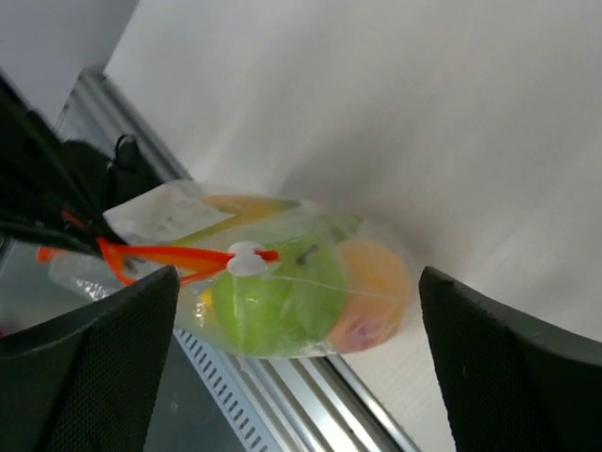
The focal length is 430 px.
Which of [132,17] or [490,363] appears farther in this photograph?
[132,17]

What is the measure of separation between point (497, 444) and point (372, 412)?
307mm

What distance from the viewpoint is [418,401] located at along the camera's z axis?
352mm

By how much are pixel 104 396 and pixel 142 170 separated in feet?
1.612

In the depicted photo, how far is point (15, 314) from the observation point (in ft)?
2.414

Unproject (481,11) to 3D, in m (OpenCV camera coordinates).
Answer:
(0.140, -0.167, 0.325)

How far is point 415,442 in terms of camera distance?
35.2 centimetres

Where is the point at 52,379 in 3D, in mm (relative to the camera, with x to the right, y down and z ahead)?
(-46, 28, 77)

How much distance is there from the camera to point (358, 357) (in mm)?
382

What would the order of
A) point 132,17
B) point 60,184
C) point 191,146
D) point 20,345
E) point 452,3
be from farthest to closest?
point 132,17 > point 191,146 > point 452,3 > point 60,184 > point 20,345

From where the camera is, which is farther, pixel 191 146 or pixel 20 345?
pixel 191 146

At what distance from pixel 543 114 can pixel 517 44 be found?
0.057 meters

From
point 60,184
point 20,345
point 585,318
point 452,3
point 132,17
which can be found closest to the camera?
point 20,345

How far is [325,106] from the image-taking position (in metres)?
0.401

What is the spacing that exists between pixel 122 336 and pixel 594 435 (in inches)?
3.81

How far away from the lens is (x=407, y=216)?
0.357m

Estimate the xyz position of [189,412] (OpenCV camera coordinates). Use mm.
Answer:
(-132, 221, 499)

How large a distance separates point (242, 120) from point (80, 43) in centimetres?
44.0

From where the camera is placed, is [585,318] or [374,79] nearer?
[585,318]

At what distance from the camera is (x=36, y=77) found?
70.7cm

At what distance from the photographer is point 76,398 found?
84 mm

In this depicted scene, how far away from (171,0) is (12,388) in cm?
57.3

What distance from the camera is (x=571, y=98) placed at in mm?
293
